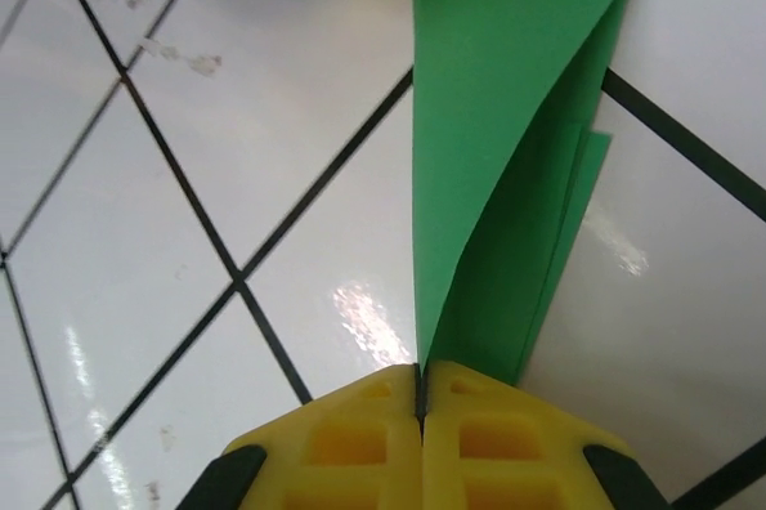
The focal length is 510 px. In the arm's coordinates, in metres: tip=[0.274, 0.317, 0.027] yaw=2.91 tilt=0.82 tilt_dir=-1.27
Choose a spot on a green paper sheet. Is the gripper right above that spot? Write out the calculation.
Green paper sheet: at (519, 21)
Where the gripper would land: (459, 384)
Gap right in the image ≈ 0.020 m
Gap up in the image ≈ 0.075 m
Image right, in the arm's axes = (cos(yaw), sin(yaw)) = (cos(2.91), sin(2.91)) = (-0.973, 0.230)
Image up, in the arm's axes = (-sin(yaw), cos(yaw)) = (-0.230, -0.973)
Move = gap right × image right + gap up × image up = 0.020 × (-0.973, 0.230) + 0.075 × (-0.230, -0.973) = (-0.037, -0.068) m
Target = tip + move = (0.274, 0.317) + (-0.037, -0.068) = (0.237, 0.249) m
Distance to move = √((-0.037)² + (-0.068)²) = 0.077 m
Lined up (within 0.02 m)? 0.077 ≥ 0.02, so no
